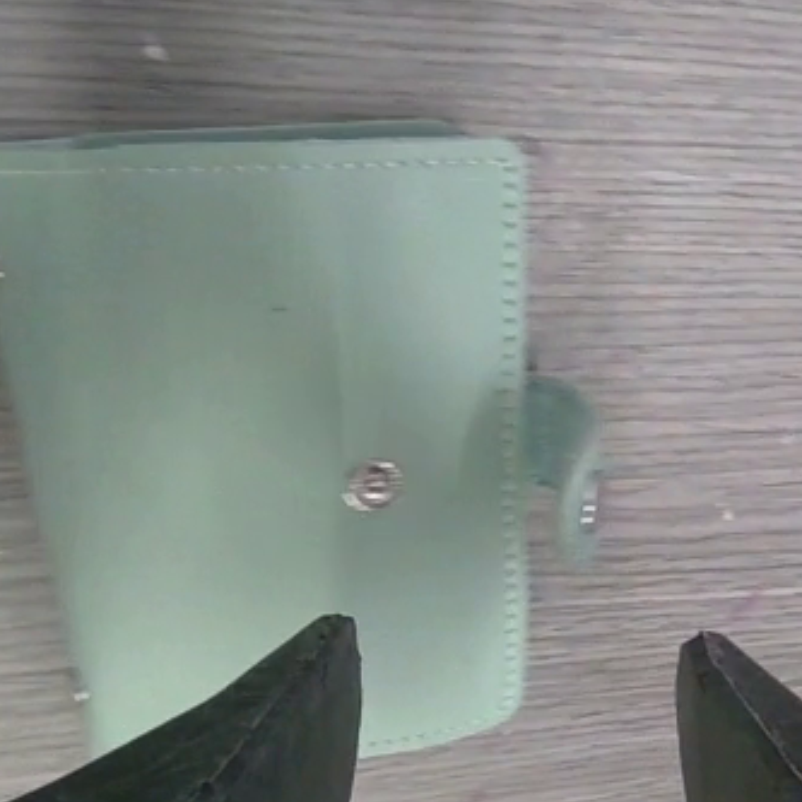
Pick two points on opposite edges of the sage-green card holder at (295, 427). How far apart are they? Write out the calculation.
True size ≈ 8.9 cm
Edge pixels: (30, 479), (553, 380)
Size in pixels = √((553 − 30)² + (479 − 380)²) = 532 px
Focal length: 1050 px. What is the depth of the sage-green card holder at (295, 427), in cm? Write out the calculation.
Depth = focal length × true size / size in pixels = 1050 × 8.9 / 532 = 17.6 cm
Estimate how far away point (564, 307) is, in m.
0.19
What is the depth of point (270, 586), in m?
0.17
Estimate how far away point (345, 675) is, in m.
0.14
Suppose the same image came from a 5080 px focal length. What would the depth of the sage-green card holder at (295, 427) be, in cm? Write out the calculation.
Depth = focal length × true size / size in pixels = 5080 × 8.9 / 532 = 85.0 cm
